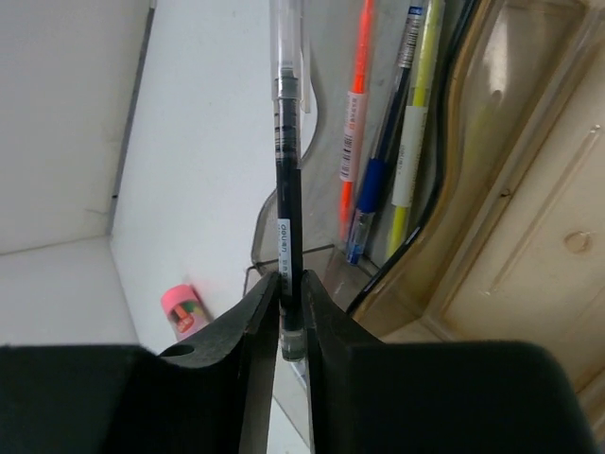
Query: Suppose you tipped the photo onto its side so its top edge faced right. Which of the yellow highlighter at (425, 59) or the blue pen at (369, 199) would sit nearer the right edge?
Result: The yellow highlighter.
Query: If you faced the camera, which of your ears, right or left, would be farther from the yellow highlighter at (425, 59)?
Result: Right.
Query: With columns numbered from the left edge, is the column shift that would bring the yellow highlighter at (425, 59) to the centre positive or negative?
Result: Negative.
